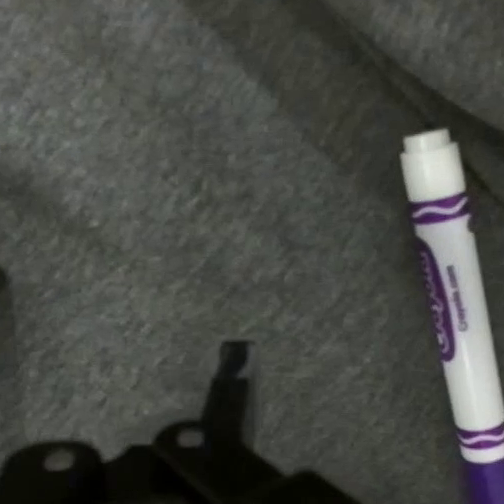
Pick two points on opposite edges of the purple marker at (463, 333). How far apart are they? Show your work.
Real size ≈ 1.5 cm
Endpoints: (437, 339), (491, 328)
Apparent size = √((491 − 437)² + (339 − 328)²) = 55 px
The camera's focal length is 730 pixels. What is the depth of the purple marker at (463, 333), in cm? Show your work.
Depth = focal length × real size ÷ apparent size = 730 × 1.5 ÷ 55 = 19.9 cm
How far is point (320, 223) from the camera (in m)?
0.202
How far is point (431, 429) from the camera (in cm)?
21.8
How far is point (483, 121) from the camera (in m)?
0.194
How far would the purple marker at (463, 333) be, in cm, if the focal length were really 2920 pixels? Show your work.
Depth = focal length × real size ÷ apparent size = 2920 × 1.5 ÷ 55 = 79.6 cm
